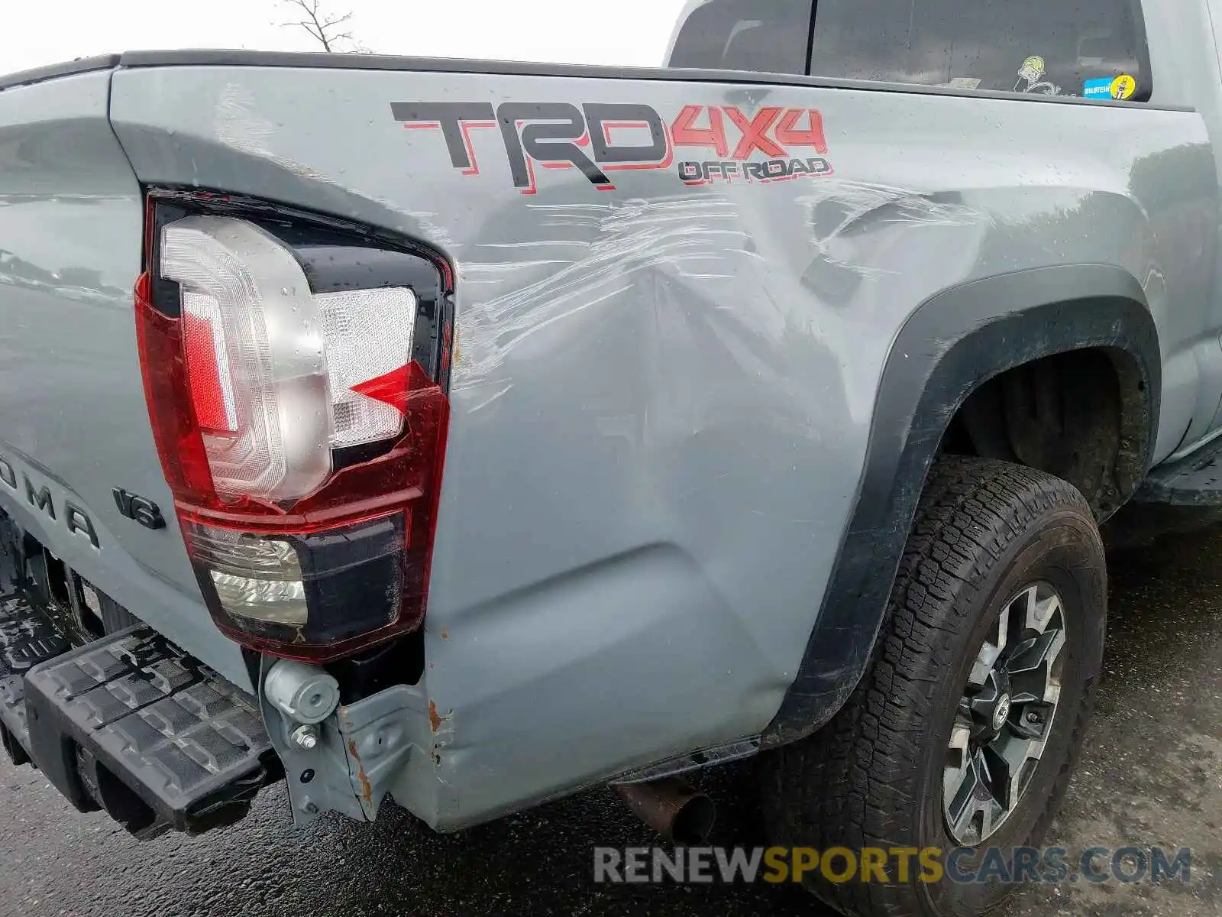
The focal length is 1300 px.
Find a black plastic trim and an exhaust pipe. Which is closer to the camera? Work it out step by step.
Black plastic trim: pixel (566, 72), depth: about 143.5 cm
Exhaust pipe: pixel (671, 808), depth: about 171.7 cm
Comparison: 143.5 < 171.7
Closer to the camera: black plastic trim
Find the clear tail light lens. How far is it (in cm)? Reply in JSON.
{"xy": [297, 419], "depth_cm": 132.3}
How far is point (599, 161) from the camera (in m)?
1.42
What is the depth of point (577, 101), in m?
1.41
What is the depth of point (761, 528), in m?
1.55
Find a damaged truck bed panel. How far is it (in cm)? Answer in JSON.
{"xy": [660, 348], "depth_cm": 145.6}
